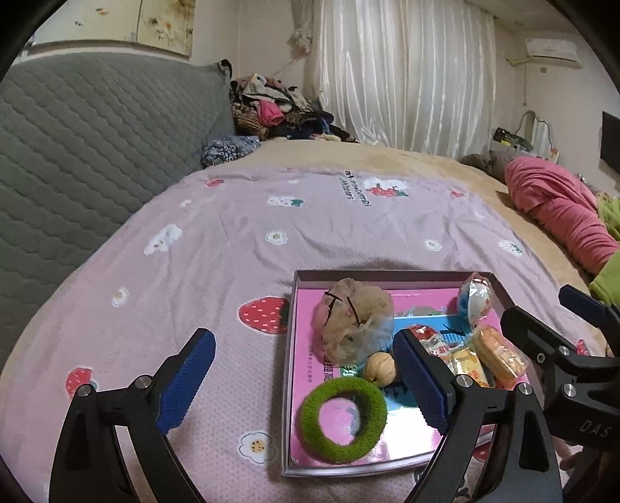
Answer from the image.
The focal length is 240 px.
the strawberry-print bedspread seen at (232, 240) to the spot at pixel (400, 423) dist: 0.358 m
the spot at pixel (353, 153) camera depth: 1.072 m
